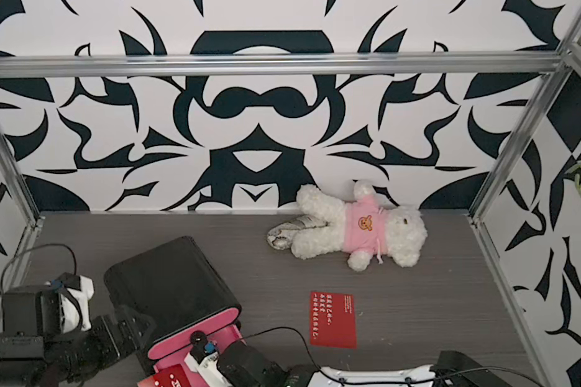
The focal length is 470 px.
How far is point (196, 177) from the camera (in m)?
1.187
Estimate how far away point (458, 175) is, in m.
1.187
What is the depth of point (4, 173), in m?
1.127
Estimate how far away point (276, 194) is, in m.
1.229
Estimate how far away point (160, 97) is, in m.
1.019
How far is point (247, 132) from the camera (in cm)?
109.3
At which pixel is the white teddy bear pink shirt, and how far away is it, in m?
(369, 227), 1.093 m
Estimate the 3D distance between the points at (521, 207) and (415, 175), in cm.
24.8
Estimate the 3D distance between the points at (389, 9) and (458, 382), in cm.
70.4
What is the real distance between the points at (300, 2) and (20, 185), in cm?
77.8
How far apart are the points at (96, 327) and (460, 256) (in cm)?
91.7
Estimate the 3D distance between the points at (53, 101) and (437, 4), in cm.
79.1
